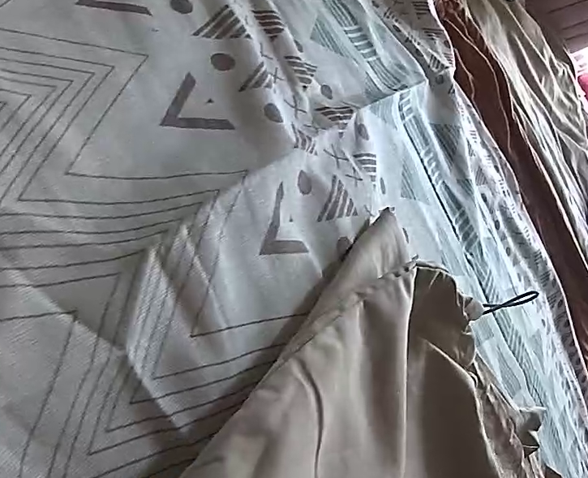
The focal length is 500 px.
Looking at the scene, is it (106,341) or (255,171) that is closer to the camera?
(106,341)

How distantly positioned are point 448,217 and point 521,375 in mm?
199

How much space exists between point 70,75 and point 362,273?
0.569ft

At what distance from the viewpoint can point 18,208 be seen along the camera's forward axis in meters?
0.143

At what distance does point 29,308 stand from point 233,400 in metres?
0.082

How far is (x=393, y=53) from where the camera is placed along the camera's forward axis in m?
0.548

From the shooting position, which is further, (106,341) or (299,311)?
(299,311)

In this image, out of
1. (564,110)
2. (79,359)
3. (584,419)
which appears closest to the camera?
(79,359)

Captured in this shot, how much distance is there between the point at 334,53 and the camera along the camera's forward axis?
405 millimetres

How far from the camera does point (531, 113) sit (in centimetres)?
98.9

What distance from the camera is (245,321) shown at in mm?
197

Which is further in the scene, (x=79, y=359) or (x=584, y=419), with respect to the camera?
(x=584, y=419)

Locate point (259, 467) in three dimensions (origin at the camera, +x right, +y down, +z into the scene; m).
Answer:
(-0.010, 0.066, 0.135)

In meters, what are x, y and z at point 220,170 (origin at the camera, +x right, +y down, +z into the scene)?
(-0.032, -0.031, 0.220)

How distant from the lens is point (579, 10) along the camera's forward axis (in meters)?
1.237

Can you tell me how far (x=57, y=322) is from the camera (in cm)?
13.7

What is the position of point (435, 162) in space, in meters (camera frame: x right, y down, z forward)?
(0.150, -0.087, 0.523)

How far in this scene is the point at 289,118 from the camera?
291mm

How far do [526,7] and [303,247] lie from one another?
4.841ft

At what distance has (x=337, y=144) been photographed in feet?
1.081

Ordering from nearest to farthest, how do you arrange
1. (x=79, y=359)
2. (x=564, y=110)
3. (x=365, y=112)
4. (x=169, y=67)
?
(x=79, y=359)
(x=169, y=67)
(x=365, y=112)
(x=564, y=110)

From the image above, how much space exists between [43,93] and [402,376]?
18.8 centimetres

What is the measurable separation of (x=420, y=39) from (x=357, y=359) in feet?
1.854
